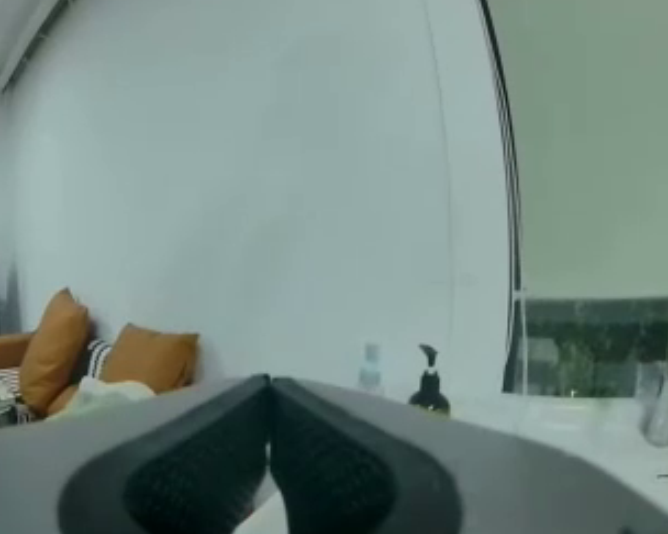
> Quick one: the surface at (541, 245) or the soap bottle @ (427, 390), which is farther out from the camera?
The surface at (541, 245)
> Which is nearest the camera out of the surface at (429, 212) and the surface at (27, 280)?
The surface at (429, 212)
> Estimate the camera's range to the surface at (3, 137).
205.7 centimetres
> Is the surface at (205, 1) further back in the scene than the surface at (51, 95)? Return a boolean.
False
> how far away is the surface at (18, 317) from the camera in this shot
200.3 centimetres
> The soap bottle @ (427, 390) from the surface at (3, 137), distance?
387.2 centimetres
